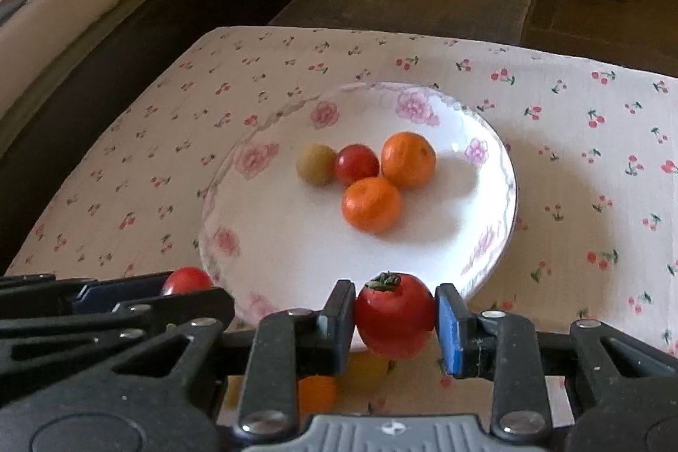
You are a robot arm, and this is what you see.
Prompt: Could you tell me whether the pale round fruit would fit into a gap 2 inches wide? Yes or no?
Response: Yes.

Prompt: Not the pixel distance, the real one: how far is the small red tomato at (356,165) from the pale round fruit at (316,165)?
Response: Estimated: 1.1 inches.

